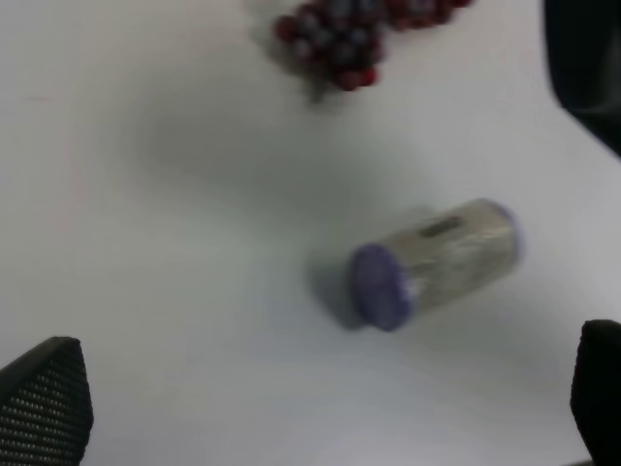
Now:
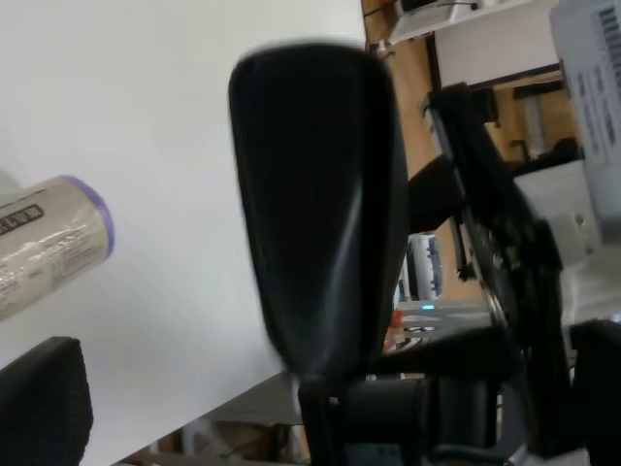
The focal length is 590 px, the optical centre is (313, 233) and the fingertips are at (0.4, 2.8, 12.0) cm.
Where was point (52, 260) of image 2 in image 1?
[472, 257]
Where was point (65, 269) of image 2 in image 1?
[482, 267]
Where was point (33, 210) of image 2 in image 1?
[454, 220]
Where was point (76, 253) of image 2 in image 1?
[491, 254]
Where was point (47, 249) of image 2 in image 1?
[466, 247]
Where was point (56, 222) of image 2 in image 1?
[471, 228]
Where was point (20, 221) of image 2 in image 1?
[444, 227]
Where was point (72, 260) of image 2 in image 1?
[488, 259]
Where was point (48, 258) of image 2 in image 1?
[468, 255]
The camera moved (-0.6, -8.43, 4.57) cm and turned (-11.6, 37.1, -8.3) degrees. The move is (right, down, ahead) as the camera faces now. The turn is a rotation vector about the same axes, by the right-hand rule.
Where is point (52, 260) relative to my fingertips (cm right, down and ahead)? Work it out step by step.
Same point in image 1: (472, 257)
Lens distortion: small
With the camera's turn undone = (472, 257) rotated by (11.6, -37.1, 8.3) degrees = (78, 125)
Disparity in y = 125 - 260 = -135 px
Pixels from centre = 125 - 233 = -108 px
Depth = (focal length * move down - pixels from centre * move ahead) / disparity = (590 * (-8.43) - (-108) * 4.57) / (-135) = (-4973.7 - (-493.56)) / (-135) = -4480.14 / (-135) = 33.2 cm
Right of the camera ≈ -14.5 cm
Down from the camera ≈ 1.5 cm
From the fingertips = (right, down, depth) - fingertips = (-14.5, 1.5, 33.2) - (0.4, 2.8, 12.0) = (-14.9, -1.3, 21.2) cm
Is that point where the fingertips would close? no
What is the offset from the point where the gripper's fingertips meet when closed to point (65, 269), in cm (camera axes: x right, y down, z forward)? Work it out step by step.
Same point in image 1: (482, 267)
Lens distortion: small
With the camera's turn undone = (482, 267) rotated by (11.6, -37.1, 8.3) degrees = (87, 138)
Disparity in y = 138 - 269 = -131 px
Pixels from centre = 138 - 233 = -95 px
Depth = (focal length * move down - pixels from centre * move ahead) / disparity = (590 * (-8.43) - (-95) * 4.57) / (-131) = (-4973.7 - (-434.15)) / (-131) = -4539.55 / (-131) = 34.7 cm
Right of the camera ≈ -14.4 cm
Down from the camera ≈ 2.1 cm
From the fingertips = (right, down, depth) - fingertips = (-14.4, 2.1, 34.7) - (0.4, 2.8, 12.0) = (-14.8, -0.7, 22.7) cm
Is that point where the fingertips would close? no
